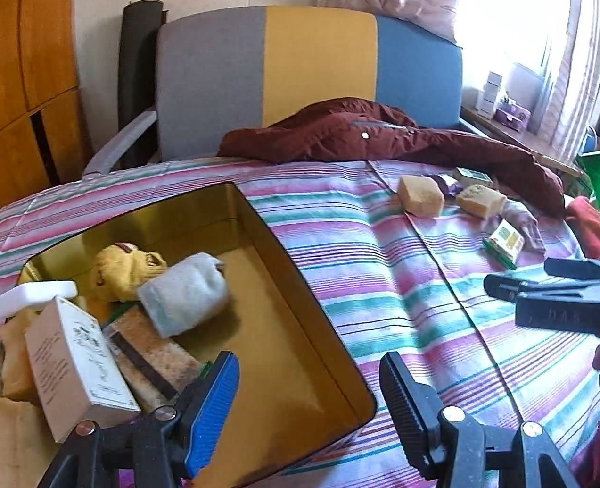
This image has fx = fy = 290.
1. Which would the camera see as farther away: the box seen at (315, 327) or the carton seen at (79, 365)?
That would be the box.
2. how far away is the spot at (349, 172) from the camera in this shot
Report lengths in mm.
Close to 449mm.
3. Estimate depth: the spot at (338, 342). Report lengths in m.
It's about 0.166m away.
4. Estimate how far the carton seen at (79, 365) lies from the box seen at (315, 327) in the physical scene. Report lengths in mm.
164mm or so.
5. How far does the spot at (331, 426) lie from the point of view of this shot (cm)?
Roughly 17.1cm.
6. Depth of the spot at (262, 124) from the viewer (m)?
The camera is 0.919m from the spot at (262, 124).
